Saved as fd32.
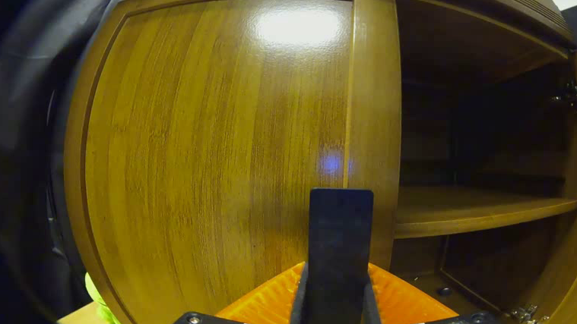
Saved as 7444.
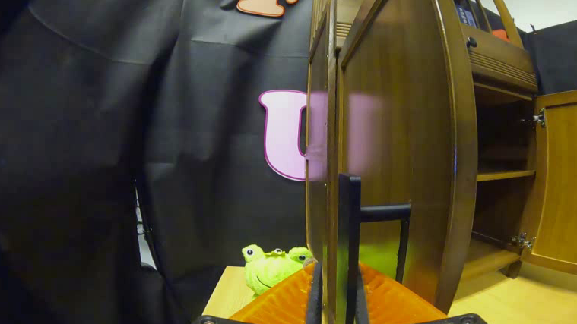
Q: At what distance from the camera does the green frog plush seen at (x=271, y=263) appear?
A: About 16.1 inches from the camera.
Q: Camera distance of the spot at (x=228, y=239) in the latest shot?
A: I'd estimate 26.3 inches.
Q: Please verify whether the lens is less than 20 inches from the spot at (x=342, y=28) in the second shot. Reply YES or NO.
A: YES
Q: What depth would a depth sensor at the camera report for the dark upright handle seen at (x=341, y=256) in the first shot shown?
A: Estimated at 3.9 inches.
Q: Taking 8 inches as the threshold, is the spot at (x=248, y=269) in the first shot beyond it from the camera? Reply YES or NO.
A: NO
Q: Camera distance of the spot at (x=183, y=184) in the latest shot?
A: Close to 21.8 inches.
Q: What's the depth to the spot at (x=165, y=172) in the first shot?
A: Estimated at 5.4 inches.
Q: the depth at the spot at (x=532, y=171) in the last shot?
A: 14.2 inches from the camera.
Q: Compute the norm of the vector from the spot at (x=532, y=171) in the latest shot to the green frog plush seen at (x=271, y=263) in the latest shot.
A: I get 25.4 inches.
